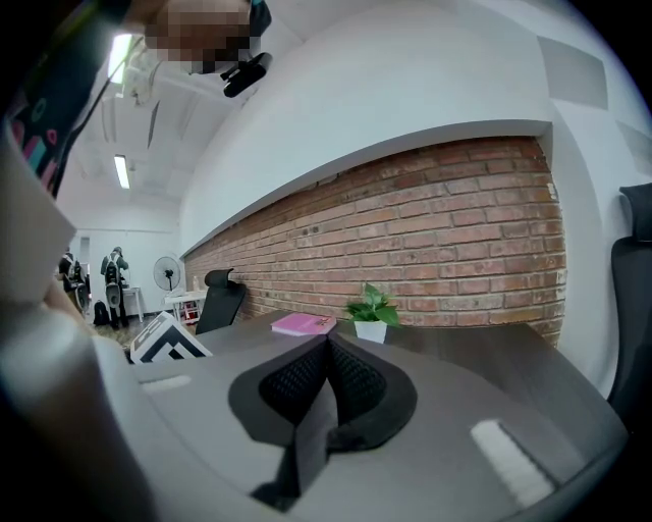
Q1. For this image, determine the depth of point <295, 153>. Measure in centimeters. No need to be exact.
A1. about 63 cm

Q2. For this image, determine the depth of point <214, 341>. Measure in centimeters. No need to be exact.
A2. about 49 cm

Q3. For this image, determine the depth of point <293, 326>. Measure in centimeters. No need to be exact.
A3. about 57 cm

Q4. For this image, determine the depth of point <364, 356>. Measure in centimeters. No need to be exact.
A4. about 8 cm

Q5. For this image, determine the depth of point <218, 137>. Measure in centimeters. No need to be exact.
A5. about 136 cm

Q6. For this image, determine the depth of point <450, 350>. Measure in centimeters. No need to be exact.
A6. about 32 cm

